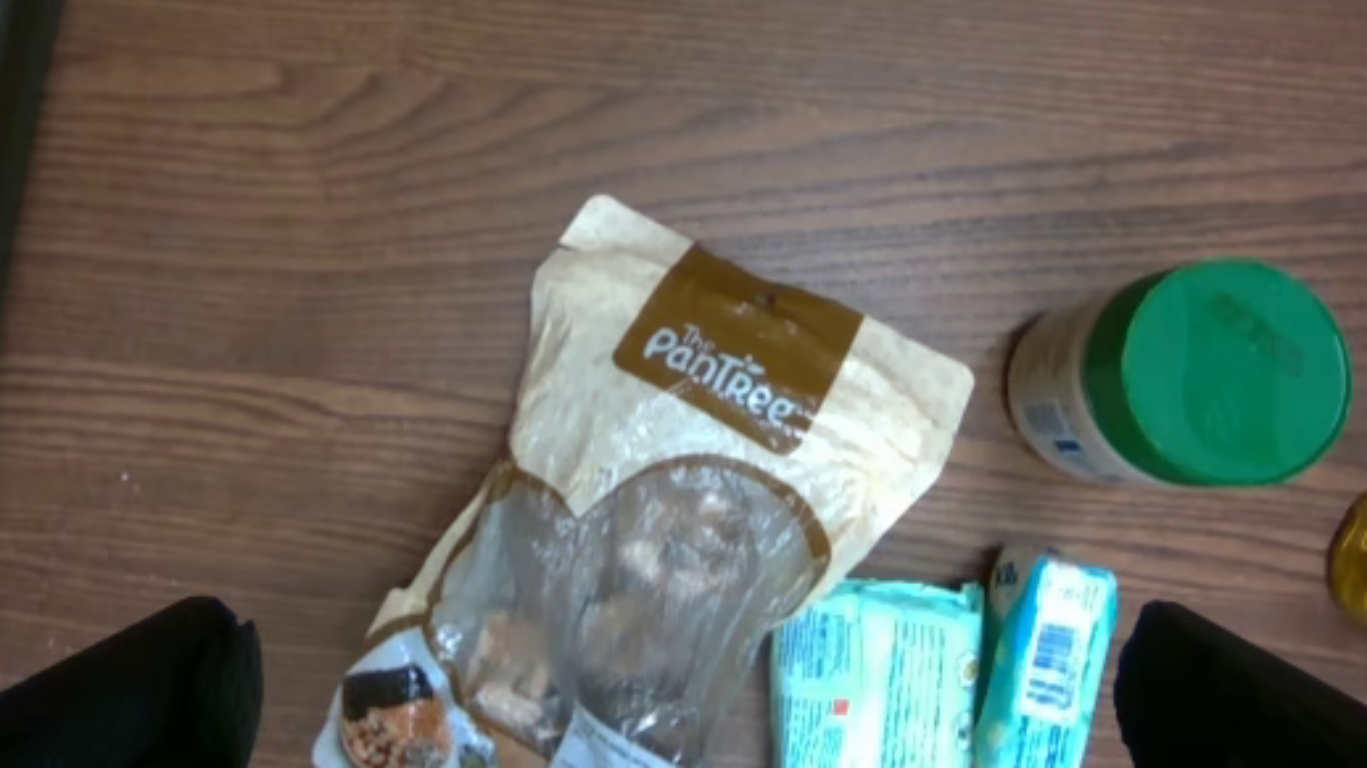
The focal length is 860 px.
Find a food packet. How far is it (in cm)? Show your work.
Position in the image: (877, 650)
Opposite edges: (774, 700), (975, 700)
Apparent size = 975 - 774 = 201 px
True size ~ 6.6 cm
Distance = focal length * true size / apparent size = 860 * 6.6 / 201 = 28.2 cm
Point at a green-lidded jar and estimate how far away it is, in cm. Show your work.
Position in the image: (1180, 376)
Opposite edges: (1179, 267), (1179, 484)
Apparent size = 484 - 267 = 217 px
True size ~ 6.2 cm
Distance = focal length * true size / apparent size = 860 * 6.2 / 217 = 24.6 cm
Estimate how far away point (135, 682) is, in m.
0.076
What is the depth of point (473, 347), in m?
0.326
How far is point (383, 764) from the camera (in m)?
0.286
